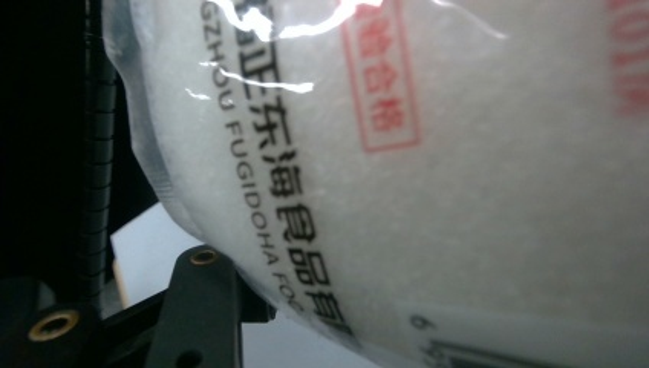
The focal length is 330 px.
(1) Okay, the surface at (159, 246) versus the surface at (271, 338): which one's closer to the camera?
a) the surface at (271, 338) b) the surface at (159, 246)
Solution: a
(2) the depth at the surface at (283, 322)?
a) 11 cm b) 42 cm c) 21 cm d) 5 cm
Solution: c
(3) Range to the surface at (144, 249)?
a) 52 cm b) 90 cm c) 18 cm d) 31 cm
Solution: d
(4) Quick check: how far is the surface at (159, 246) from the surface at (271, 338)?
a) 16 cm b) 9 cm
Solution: a
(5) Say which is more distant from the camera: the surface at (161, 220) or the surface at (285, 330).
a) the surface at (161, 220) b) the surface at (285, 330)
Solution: a
